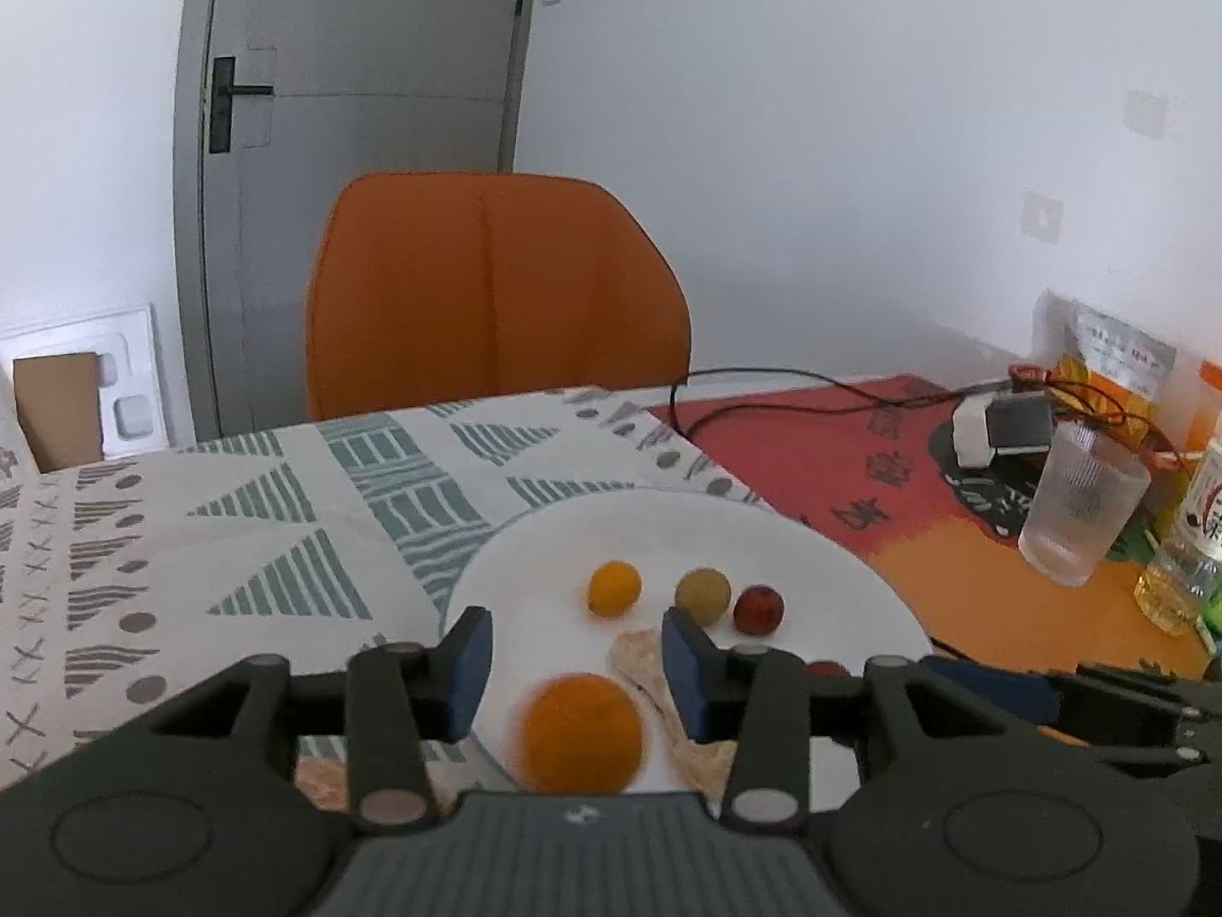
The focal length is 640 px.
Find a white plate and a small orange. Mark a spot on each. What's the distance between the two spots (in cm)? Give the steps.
White plate: pixel (532, 572), depth ≈ 27.7 cm
Small orange: pixel (612, 588), depth ≈ 28.3 cm
Gap in the image plane ≈ 3.6 cm
Depth gap = 28.3 - 27.7 = 0.6 cm
Total distance = sqrt(gap in the image plane^2 + depth gap^2) = sqrt(3.6^2 + 0.6^2) = 3.6 cm
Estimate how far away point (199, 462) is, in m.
0.359
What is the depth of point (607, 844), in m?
0.054
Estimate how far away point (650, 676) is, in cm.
25.8
